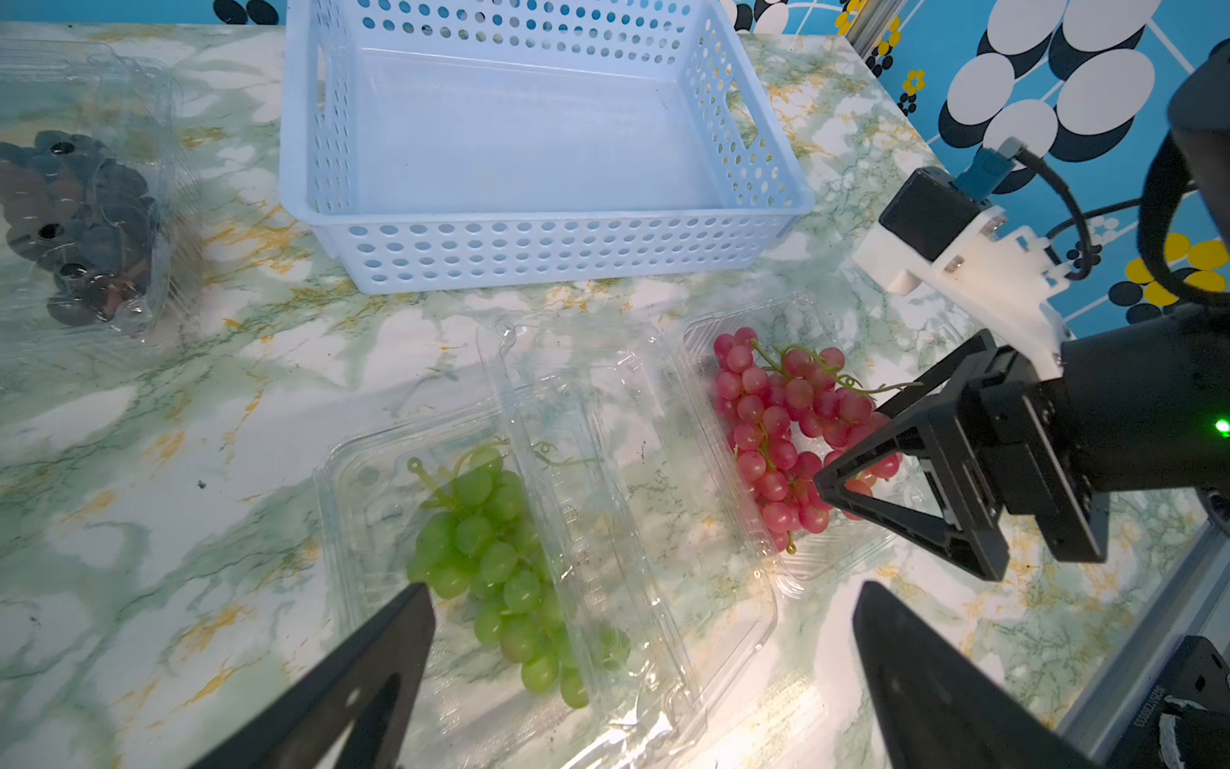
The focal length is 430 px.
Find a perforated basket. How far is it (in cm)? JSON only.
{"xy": [510, 142], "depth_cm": 37.9}
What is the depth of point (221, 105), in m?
0.32
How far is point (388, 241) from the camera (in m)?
0.25
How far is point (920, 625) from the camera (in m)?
0.08
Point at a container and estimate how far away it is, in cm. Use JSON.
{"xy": [788, 322], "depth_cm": 38.9}
